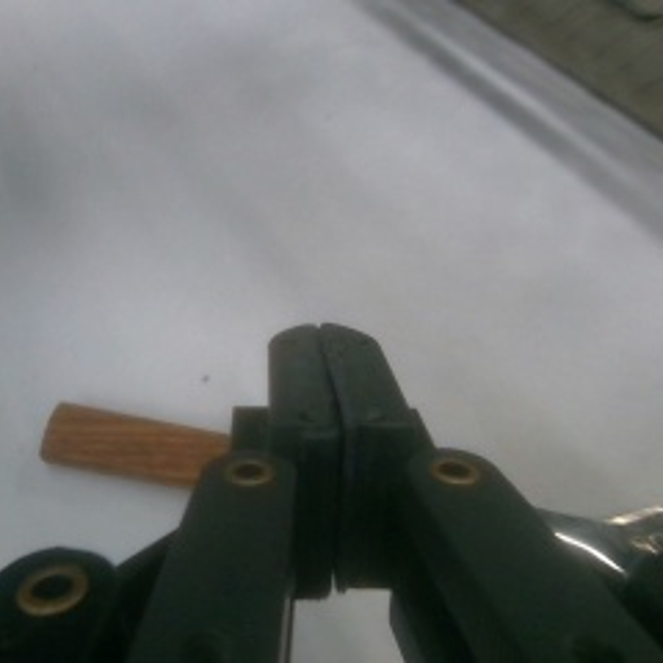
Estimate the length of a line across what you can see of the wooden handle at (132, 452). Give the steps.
True size: about 1.5 cm
Edge pixels: (129, 475), (139, 418)
Size in the image = sqrt((139 - 129)^2 + (475 - 418)^2) = 58 px
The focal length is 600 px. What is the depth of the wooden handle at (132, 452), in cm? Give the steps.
Distance = focal length * true size / size in the image = 600 * 1.5 / 58 = 15.5 cm
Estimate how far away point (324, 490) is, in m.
0.08
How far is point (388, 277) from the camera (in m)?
0.17
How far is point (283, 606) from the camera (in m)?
0.05
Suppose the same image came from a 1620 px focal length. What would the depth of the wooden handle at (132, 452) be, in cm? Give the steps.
Distance = focal length * true size / size in the image = 1620 * 1.5 / 58 = 41.9 cm
